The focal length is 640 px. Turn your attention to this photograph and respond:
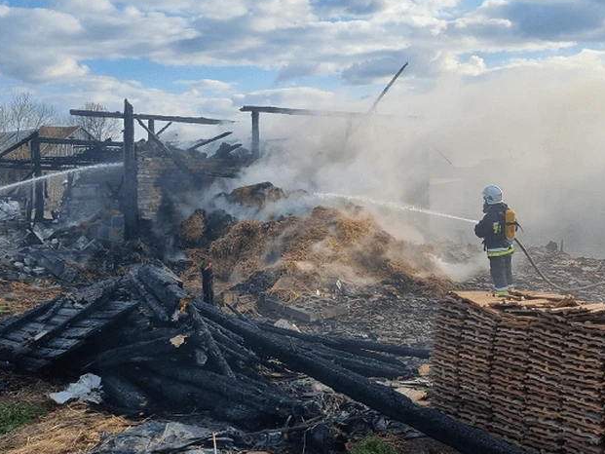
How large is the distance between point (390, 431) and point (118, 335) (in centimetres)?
382

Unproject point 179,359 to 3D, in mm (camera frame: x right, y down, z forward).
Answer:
(-1412, 1533, 7561)

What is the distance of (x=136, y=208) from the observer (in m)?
18.2

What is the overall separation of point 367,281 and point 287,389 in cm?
679

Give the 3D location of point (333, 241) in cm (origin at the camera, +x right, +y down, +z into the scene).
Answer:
(74, 33, 1512)

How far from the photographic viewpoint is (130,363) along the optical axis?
786cm

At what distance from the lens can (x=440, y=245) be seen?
1866 cm

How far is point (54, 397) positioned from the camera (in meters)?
7.53

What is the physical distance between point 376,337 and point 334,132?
479 inches

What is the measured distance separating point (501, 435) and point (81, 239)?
15551mm

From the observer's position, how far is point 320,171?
2017 cm

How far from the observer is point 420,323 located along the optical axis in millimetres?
11429

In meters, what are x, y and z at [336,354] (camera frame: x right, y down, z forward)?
(0.45, 1.67, 8.51)

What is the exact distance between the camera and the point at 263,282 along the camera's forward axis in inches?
543

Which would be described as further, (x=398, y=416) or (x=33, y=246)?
(x=33, y=246)

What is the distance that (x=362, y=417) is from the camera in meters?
6.56

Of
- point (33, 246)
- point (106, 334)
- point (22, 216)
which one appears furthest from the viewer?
point (22, 216)

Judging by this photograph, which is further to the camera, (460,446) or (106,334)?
(106,334)

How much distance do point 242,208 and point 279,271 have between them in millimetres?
4878

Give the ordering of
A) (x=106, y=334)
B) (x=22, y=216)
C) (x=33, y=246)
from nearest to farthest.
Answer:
(x=106, y=334) → (x=33, y=246) → (x=22, y=216)

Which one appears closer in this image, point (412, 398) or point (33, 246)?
point (412, 398)

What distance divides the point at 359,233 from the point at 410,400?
9.47 meters

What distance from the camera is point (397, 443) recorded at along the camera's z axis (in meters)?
6.20
